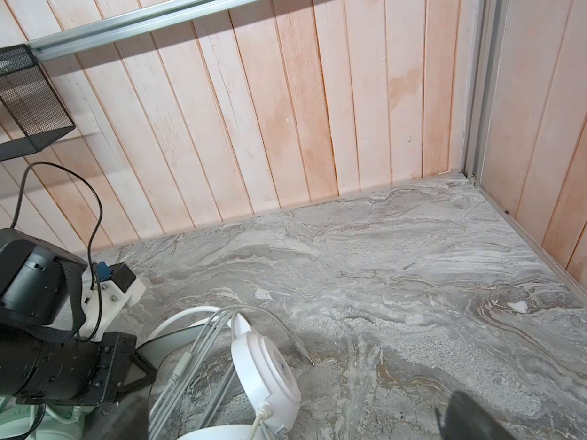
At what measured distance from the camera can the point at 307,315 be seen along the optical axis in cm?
46.4

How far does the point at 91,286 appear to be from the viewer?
359mm

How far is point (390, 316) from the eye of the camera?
433mm

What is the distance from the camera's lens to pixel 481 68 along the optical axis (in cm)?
56.6

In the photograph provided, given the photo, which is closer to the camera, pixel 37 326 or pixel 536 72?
pixel 37 326

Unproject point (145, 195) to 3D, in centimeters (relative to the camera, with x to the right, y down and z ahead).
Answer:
(-33.2, -5.1, 71.4)

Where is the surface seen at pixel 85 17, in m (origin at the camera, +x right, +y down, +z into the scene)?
(-0.349, -0.319, 0.541)

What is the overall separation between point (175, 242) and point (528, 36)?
712 millimetres

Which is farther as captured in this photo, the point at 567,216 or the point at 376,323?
the point at 567,216

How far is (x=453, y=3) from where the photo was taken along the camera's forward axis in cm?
54.0

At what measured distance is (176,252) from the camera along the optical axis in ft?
2.171

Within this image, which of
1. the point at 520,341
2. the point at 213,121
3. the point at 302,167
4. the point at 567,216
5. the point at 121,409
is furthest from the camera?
the point at 302,167

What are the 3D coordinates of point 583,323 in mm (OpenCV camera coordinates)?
(343, 115, 369)

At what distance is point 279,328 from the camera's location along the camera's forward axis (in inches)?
18.06

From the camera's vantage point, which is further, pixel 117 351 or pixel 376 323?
pixel 376 323

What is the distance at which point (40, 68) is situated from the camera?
0.532 m

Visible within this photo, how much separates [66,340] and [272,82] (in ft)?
1.619

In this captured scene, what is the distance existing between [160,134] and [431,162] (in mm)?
570

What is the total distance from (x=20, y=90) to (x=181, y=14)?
323 mm

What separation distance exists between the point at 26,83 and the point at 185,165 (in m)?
0.287

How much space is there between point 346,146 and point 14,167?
704 mm

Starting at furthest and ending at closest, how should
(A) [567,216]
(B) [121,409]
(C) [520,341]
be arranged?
(A) [567,216] → (C) [520,341] → (B) [121,409]

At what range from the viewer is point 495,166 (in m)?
0.613
